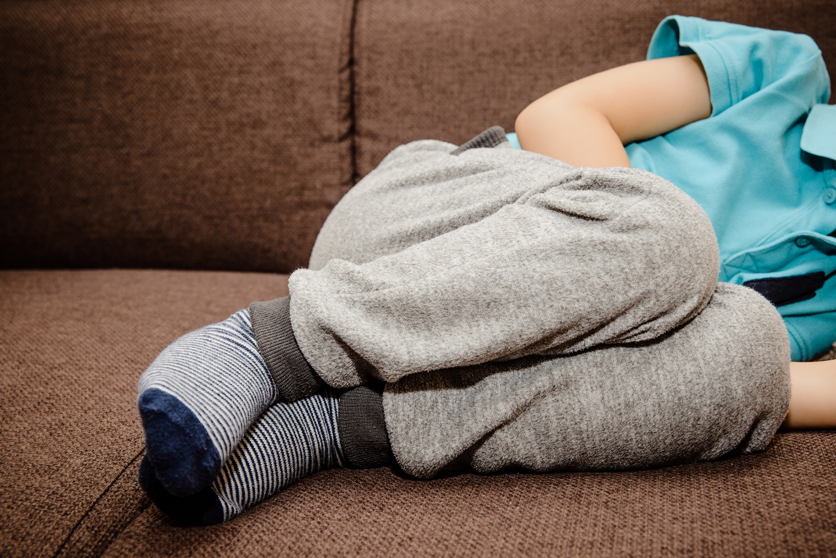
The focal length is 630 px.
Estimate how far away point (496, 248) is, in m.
0.30
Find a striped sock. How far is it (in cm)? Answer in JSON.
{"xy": [260, 462], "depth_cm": 31.1}
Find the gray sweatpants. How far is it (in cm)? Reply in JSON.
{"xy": [537, 317], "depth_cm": 29.0}
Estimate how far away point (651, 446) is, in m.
0.32
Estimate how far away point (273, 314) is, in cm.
32.3
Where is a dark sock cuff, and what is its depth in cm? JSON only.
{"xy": [282, 350], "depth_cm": 31.3}
